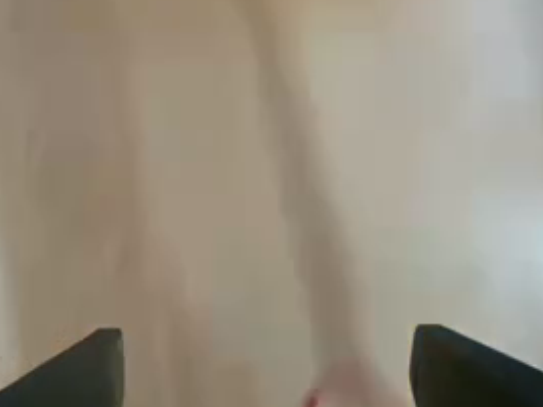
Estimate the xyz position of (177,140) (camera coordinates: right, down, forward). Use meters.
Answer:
(-0.031, -0.020, 0.214)

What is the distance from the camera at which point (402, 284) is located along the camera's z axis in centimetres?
22.9

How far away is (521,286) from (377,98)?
0.087m

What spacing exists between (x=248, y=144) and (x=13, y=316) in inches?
3.68

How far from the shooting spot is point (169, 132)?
21.4cm

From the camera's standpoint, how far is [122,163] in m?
0.205

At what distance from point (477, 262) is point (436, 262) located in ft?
0.055

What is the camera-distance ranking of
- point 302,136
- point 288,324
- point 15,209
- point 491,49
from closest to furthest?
point 15,209
point 288,324
point 302,136
point 491,49

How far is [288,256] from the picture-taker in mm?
217

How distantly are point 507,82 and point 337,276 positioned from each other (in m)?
0.112

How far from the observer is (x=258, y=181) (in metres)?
0.220

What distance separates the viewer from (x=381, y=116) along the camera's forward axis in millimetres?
244

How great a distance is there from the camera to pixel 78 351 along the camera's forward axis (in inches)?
3.56

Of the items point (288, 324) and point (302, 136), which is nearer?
point (288, 324)

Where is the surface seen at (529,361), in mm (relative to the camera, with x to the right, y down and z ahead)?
(92, 57, 239)

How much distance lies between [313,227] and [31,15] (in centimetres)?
11.5

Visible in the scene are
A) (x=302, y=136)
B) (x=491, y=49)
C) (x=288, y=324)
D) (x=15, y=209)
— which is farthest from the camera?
(x=491, y=49)

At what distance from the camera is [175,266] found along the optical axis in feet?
0.664

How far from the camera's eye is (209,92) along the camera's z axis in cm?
22.2

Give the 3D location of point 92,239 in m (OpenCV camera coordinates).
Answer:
(-0.055, 0.011, 0.196)

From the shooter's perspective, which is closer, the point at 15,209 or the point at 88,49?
the point at 15,209

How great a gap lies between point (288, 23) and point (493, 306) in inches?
4.93

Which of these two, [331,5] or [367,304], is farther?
[331,5]
